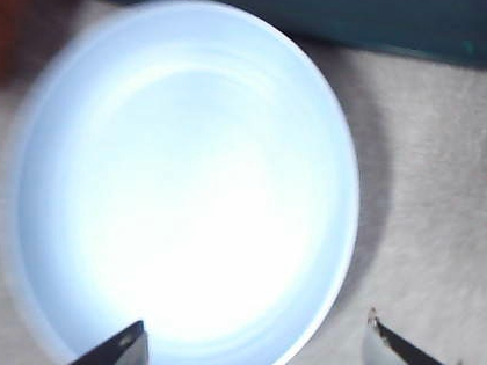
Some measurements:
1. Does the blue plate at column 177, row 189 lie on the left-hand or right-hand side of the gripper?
Left
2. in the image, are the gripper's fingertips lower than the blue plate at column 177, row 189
Yes
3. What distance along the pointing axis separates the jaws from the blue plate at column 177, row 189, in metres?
0.158 m
